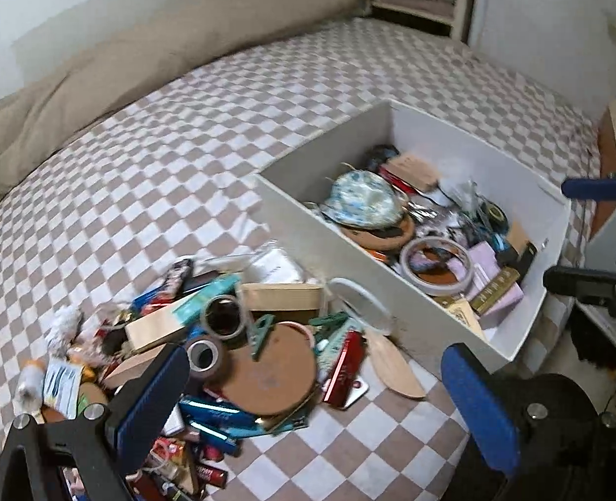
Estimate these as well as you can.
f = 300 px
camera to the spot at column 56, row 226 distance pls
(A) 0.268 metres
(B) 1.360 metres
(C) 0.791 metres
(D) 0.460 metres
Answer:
(D)
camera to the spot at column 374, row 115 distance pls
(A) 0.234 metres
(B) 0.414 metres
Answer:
(B)
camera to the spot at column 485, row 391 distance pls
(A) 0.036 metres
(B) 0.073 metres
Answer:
(B)
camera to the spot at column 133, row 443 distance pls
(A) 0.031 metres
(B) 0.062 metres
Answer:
(B)
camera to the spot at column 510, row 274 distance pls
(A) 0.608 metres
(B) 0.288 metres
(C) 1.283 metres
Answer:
(B)
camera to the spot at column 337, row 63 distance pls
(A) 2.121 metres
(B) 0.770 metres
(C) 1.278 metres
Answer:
(B)
